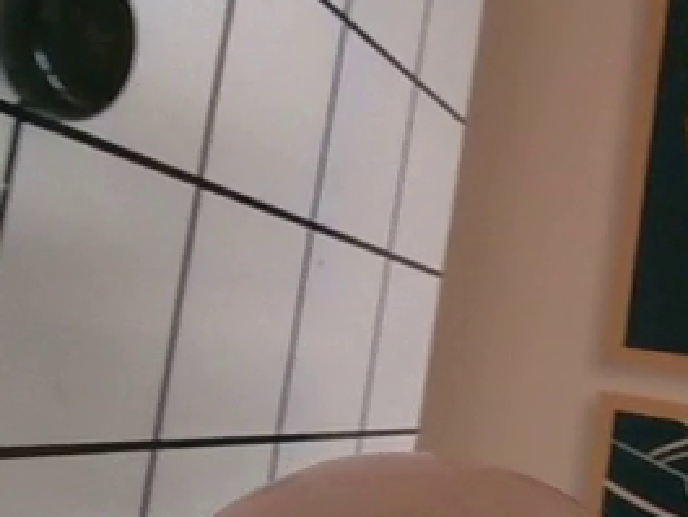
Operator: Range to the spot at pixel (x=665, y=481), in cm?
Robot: 65.3 centimeters.
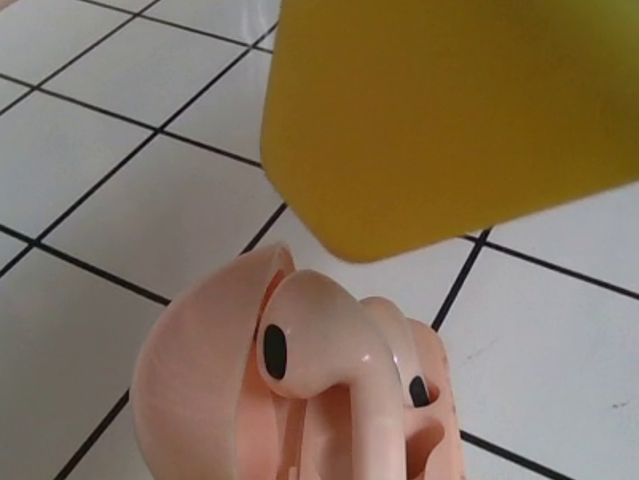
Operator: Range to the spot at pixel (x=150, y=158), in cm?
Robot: 36.7 centimeters.
